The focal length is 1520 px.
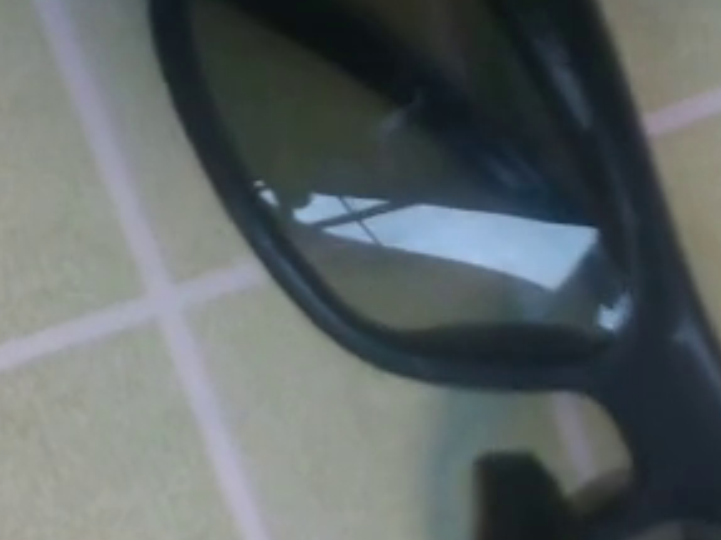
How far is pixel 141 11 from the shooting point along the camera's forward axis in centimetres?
17.7

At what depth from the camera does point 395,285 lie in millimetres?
181

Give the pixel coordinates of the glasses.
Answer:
[413, 164]

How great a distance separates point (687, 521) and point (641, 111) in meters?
0.050

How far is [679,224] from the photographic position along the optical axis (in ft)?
0.624

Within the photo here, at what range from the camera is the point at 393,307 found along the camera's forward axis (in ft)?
0.596

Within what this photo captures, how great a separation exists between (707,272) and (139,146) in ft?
0.236

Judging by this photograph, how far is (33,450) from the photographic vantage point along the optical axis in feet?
0.603

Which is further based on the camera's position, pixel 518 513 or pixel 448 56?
pixel 448 56

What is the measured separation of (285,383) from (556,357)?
1.33 inches

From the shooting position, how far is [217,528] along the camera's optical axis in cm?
18.9

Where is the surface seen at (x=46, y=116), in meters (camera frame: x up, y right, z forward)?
(0.018, -0.037, 0.177)

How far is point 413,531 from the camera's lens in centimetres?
19.3

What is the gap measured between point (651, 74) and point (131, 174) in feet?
0.209

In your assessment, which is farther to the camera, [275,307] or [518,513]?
[275,307]

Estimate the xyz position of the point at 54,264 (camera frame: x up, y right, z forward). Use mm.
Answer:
(1, -36, 180)

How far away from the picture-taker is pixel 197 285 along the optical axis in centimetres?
18.3
